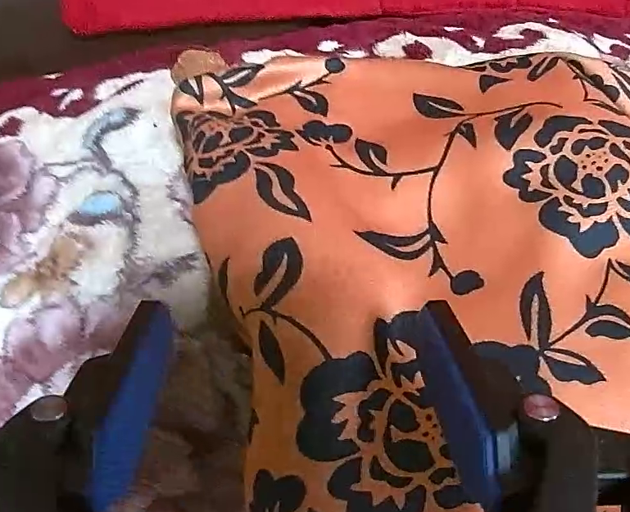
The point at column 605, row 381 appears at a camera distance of 5.8 in.
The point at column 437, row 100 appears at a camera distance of 9.4 in.
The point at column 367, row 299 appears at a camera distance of 6.6 in.
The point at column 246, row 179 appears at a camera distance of 7.8 in.
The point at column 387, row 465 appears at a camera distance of 5.4 in.
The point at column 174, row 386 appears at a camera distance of 7.9 in.
